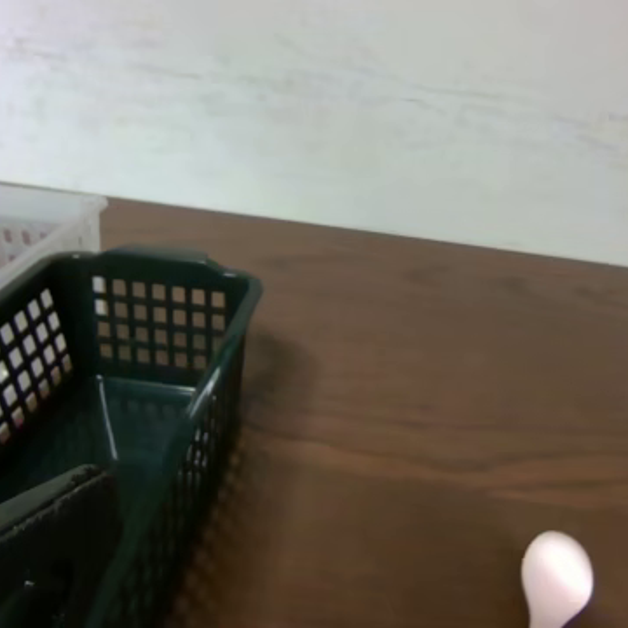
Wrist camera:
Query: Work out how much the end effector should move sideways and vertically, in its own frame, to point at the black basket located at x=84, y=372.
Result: 0.185 metres to the left / 0.109 metres down
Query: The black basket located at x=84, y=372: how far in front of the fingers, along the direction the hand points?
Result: about 0.230 metres
